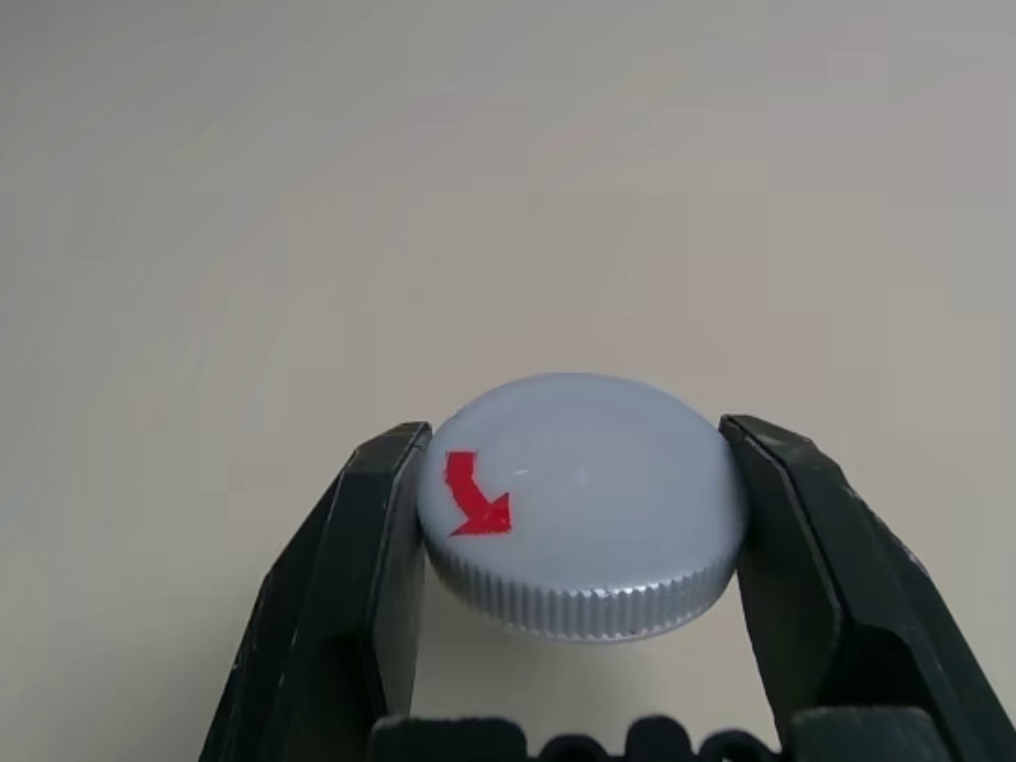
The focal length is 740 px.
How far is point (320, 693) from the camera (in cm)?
7.6
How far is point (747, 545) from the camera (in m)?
0.110
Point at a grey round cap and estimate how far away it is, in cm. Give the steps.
Position in the image: (580, 502)
Edge pixels: (418, 507), (745, 507)
Apparent size = 745 - 418 = 327 px
True size ~ 4.8 cm
Distance = focal length * true size / apparent size = 740 * 4.8 / 327 = 10.9 cm
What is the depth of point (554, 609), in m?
0.096
